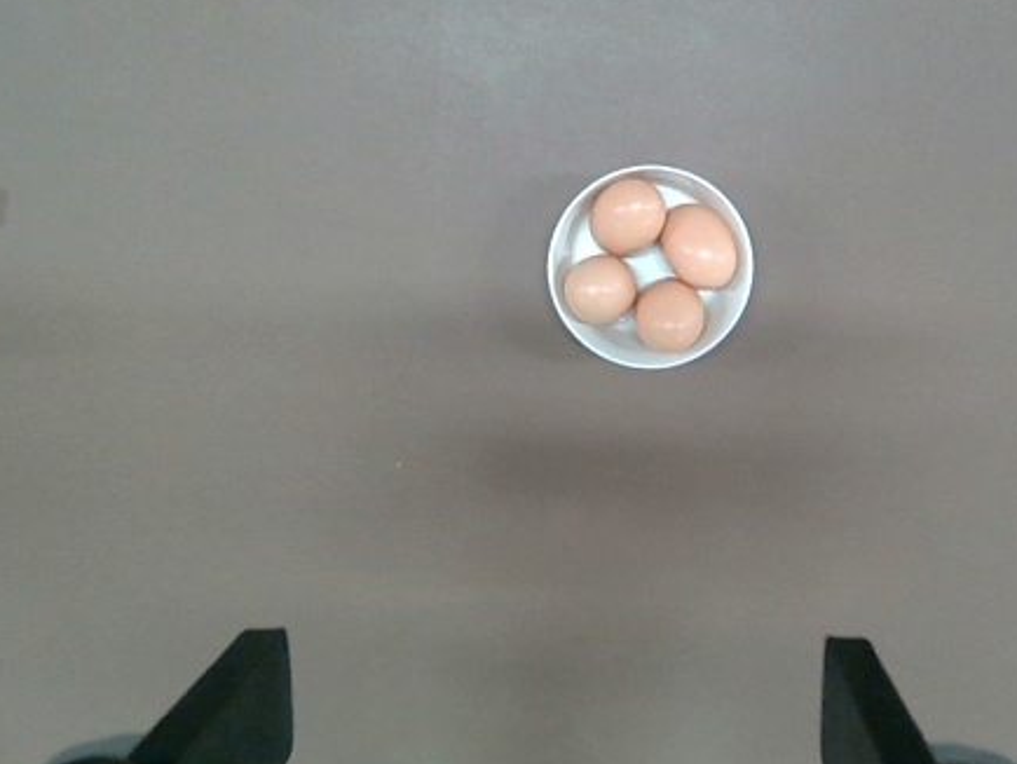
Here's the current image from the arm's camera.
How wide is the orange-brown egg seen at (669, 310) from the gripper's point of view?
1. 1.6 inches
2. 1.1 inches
1
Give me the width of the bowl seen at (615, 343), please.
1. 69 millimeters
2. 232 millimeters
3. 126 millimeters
3
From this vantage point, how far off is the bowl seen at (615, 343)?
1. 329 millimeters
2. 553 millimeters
2
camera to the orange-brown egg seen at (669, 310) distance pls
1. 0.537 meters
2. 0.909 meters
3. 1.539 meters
1
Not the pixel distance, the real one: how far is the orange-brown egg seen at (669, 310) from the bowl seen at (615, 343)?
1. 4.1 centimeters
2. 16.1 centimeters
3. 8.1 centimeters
1
